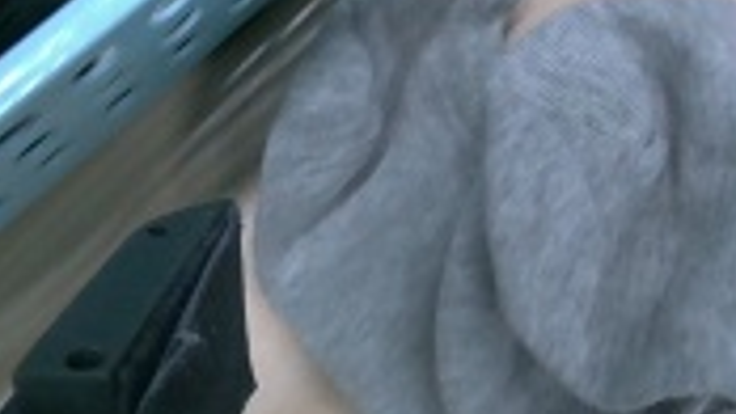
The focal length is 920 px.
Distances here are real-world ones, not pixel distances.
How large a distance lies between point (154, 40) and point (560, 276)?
0.079 metres

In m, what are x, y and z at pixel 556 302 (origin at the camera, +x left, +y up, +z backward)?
(-0.033, -0.017, -0.161)

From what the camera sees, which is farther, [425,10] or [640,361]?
[425,10]

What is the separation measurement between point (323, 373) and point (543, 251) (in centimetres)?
5.7

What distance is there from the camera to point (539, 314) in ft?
0.528

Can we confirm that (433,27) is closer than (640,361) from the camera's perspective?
No

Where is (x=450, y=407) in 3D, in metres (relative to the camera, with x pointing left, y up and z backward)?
(-0.016, -0.038, -0.172)

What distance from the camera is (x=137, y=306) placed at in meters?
0.079

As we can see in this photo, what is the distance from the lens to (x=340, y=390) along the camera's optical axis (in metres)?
0.192

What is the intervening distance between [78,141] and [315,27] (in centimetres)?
5.9

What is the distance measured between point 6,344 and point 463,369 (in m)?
0.090

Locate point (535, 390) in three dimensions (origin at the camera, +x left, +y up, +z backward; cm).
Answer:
(-3.1, -3.4, -17.0)

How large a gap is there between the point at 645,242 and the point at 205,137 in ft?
0.297

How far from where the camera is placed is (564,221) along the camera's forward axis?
164 mm

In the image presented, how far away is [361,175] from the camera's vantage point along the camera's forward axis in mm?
180

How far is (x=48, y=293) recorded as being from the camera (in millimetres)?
186

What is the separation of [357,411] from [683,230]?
0.076m

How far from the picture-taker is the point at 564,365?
0.521ft

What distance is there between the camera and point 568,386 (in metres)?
0.159

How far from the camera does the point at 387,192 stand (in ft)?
0.599
